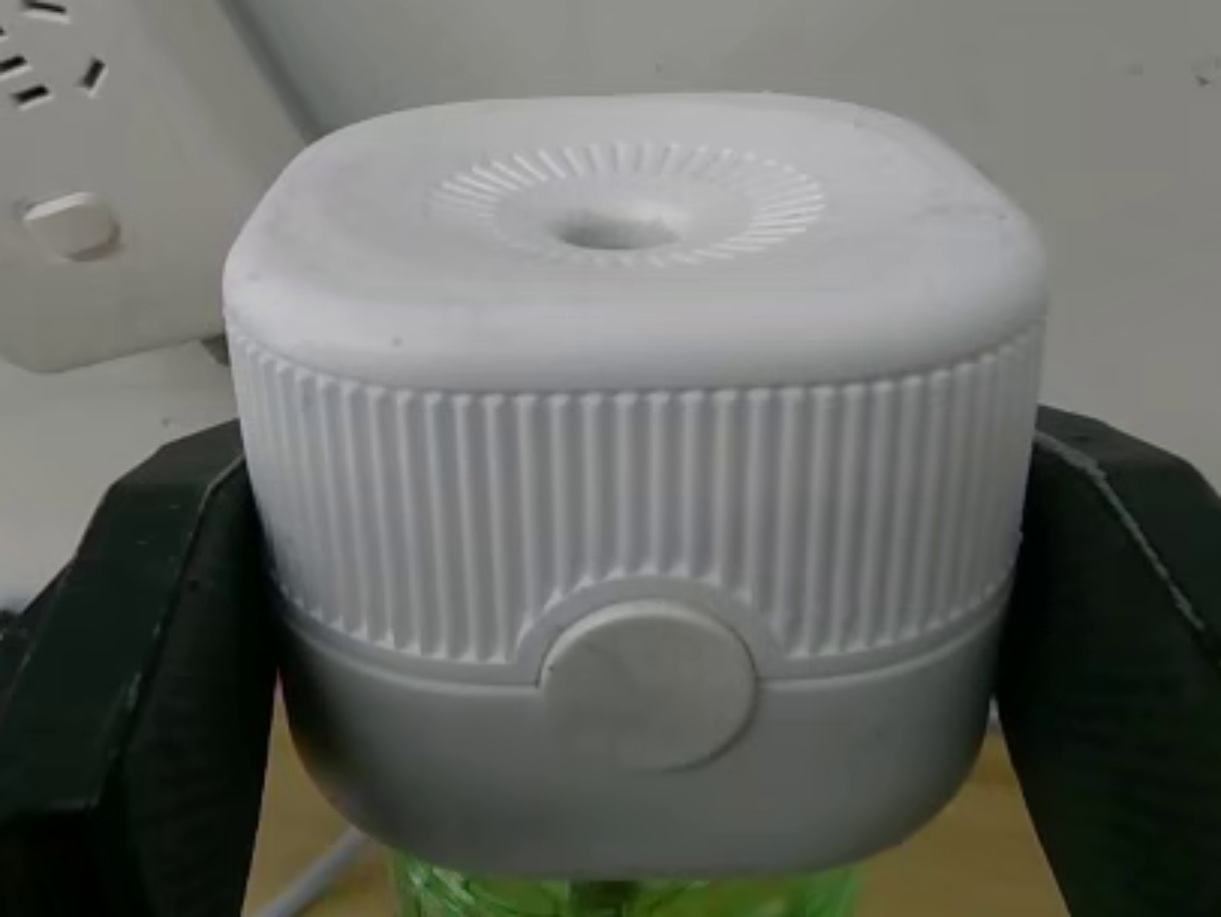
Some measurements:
- camera range to the mosquito repellent heater: 7 cm
- object width the mosquito repellent heater: 5 cm
